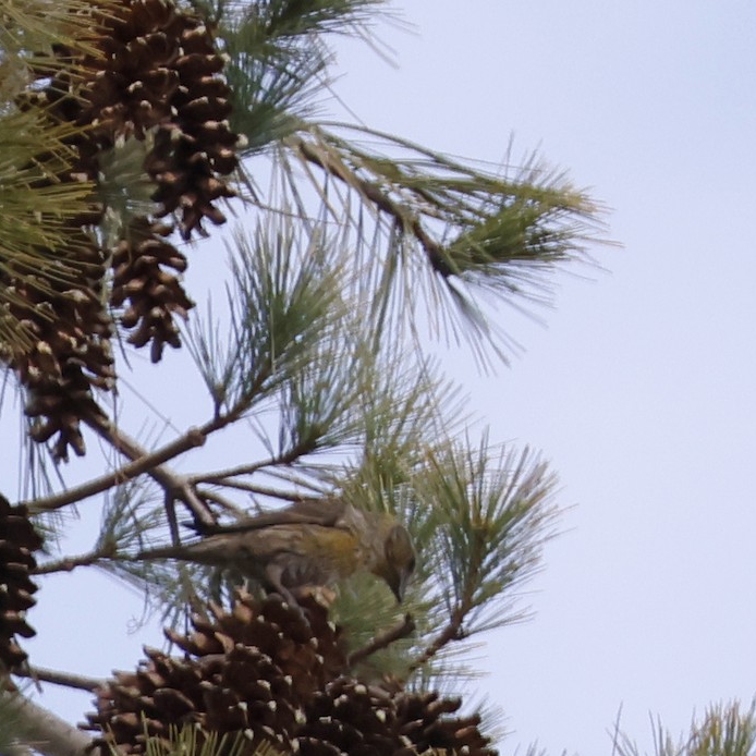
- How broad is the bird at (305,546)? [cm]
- I'd say 4.7cm.
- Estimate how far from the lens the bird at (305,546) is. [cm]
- 131.6cm, roughly.
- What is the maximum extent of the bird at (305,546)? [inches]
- 5.9in.
